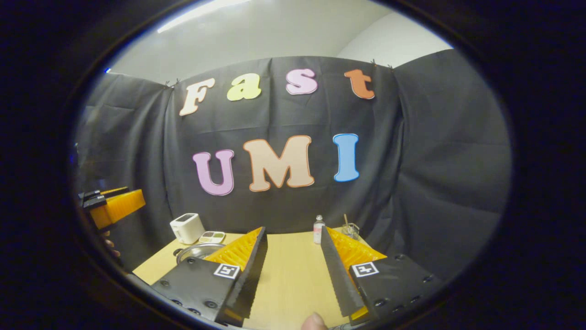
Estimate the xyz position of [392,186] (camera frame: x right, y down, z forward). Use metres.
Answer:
(0.674, 0.142, 0.831)

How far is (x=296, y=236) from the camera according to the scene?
2.546 feet

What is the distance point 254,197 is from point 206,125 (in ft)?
1.948

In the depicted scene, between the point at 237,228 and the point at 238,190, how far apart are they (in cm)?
29.5

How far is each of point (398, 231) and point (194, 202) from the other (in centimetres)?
142.9

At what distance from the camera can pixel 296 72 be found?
0.789m

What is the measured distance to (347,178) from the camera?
32.60 inches

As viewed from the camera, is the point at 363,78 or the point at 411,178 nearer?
the point at 411,178

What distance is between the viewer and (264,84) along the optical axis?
0.778 metres

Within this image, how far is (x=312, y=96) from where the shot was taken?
788 mm

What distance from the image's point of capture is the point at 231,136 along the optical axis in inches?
30.94

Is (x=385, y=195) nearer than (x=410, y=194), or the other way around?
(x=410, y=194)

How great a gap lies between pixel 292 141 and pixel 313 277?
75.1cm

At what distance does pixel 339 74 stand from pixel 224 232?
1408 millimetres

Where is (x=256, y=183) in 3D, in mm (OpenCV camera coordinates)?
(-209, 95, 792)

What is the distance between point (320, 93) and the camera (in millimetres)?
789

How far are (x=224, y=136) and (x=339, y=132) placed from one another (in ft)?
2.238

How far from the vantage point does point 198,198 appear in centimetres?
77.8

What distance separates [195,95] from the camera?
27.91 inches

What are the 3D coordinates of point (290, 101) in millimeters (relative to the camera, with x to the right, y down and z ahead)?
(-18, -447, 786)

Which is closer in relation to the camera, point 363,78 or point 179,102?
point 179,102
